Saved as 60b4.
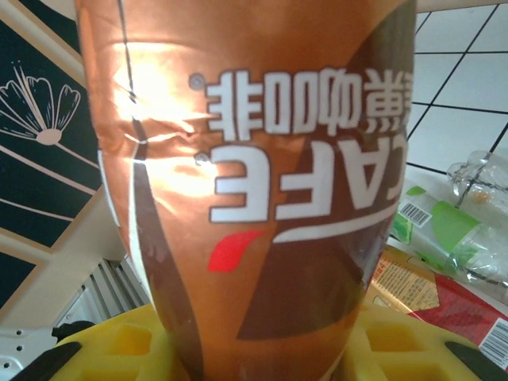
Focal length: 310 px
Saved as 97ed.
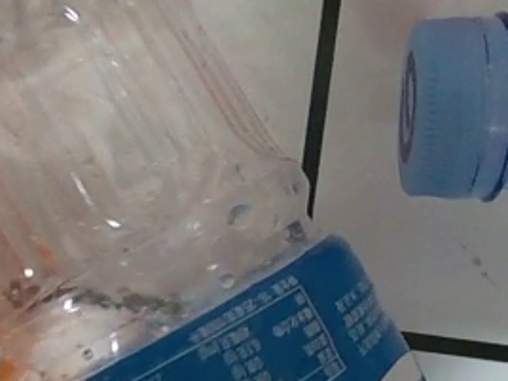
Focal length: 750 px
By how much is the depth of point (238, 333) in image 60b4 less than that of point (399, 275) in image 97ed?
11.9 cm
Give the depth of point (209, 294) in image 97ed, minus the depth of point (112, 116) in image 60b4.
6.9 cm
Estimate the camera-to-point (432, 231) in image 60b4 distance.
29.7 cm
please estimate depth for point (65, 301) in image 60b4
70.3 cm
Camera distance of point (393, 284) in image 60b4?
28.6 cm
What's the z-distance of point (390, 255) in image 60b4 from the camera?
30.7 cm
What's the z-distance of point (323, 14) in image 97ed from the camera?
17.5 cm
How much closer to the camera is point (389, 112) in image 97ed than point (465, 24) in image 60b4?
30.8 cm
